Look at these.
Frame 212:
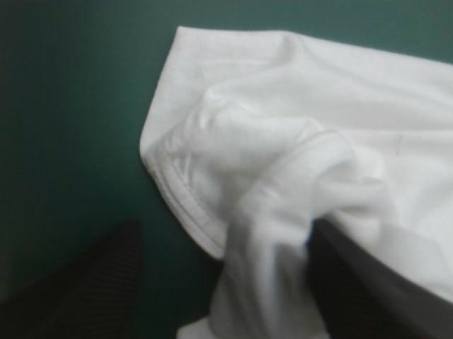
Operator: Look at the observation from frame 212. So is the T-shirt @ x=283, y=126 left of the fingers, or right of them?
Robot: Right.
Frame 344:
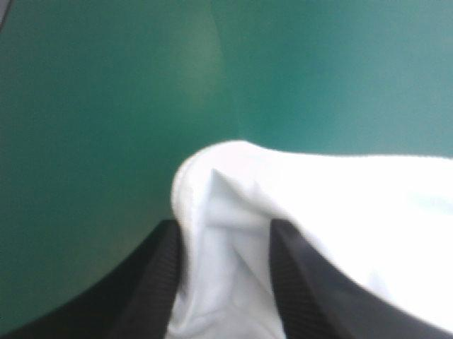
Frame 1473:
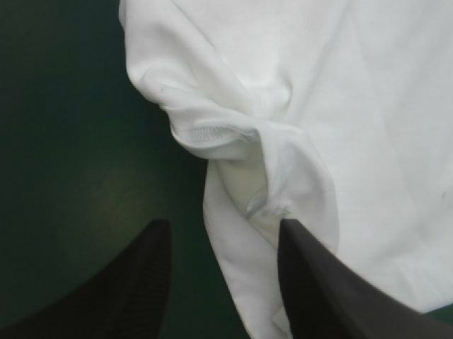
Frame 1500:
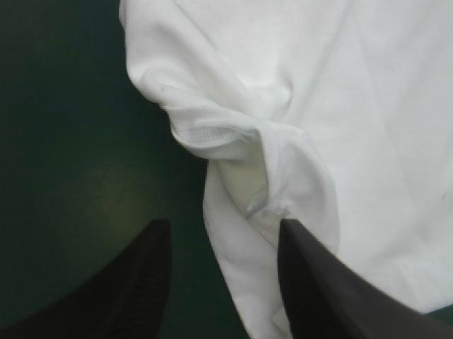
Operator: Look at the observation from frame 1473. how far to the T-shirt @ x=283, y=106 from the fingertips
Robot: 9.7 centimetres.
